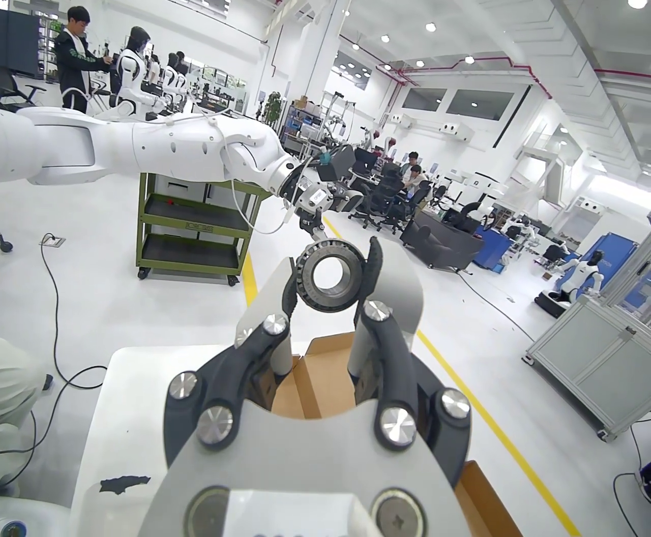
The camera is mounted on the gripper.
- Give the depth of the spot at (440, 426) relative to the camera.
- About 0.06 m
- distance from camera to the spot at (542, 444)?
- About 1.49 m
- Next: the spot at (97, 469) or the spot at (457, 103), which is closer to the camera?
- The spot at (97, 469)
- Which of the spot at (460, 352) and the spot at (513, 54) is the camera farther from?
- The spot at (513, 54)
